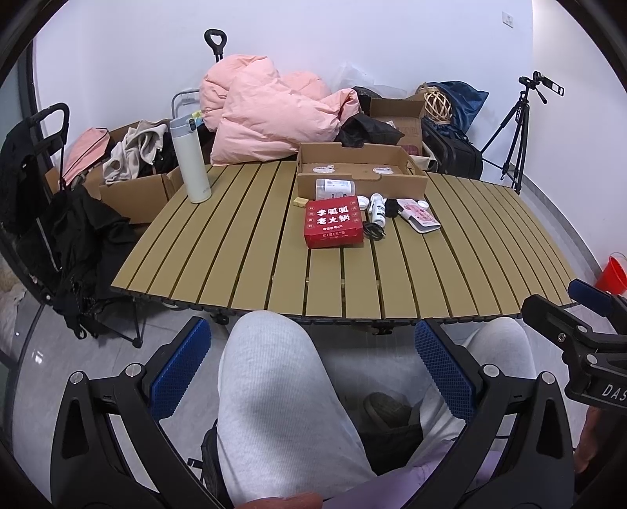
### In terms of depth, which comes first from the camera: point <230, 357> or point <450, 284>?
point <230, 357>

### Find the depth of point <395, 359>. Use mm.
738 mm

### In terms of distance to the camera, which is greater: point <421, 64> or point <481, 190>?
point <421, 64>

### depth from camera for point <455, 121>
Use mm.
856 mm

### Calculate the distance from point <448, 138> to point <395, 359>. Use mm.
924 mm

### Give the depth of point <448, 138> relative to the camera. Use mm.
853 mm

### Could you work out the distance between point <455, 121> and point <421, 64>, in mm?
334 mm

